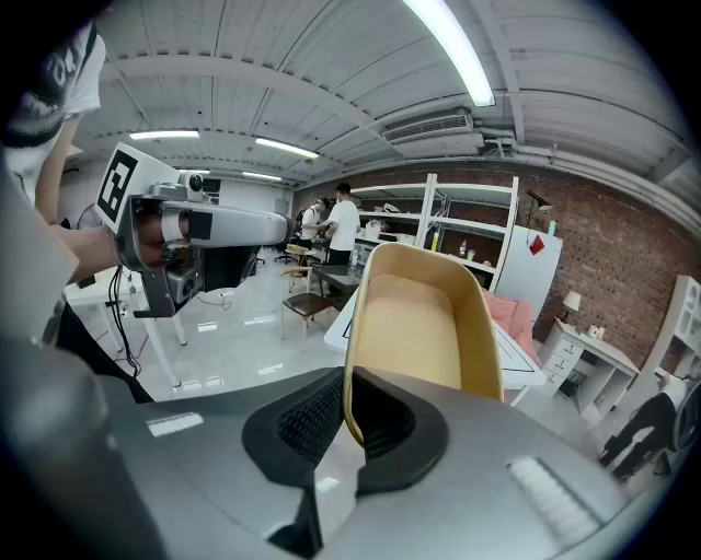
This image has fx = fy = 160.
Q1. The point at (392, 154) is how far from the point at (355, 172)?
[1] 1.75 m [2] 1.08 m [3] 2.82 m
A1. 2

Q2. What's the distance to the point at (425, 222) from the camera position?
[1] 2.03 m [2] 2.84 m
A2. 1

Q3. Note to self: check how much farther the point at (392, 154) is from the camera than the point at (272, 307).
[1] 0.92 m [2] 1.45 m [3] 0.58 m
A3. 1

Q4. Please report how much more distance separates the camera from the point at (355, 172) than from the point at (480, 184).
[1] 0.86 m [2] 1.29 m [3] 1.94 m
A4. 3

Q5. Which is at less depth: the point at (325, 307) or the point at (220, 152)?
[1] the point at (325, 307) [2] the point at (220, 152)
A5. 1

